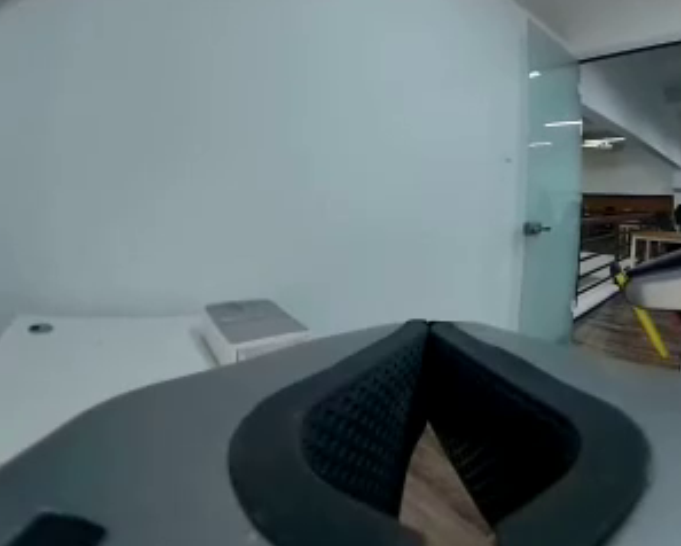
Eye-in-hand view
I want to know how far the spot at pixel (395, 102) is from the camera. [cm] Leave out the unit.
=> 132.3
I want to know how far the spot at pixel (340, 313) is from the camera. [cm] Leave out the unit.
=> 144.1
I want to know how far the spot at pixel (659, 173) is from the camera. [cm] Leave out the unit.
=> 372.8
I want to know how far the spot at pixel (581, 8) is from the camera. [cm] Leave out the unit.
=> 170.6
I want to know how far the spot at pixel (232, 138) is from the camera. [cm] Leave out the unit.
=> 108.6
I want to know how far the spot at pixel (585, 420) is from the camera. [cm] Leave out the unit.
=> 5.8
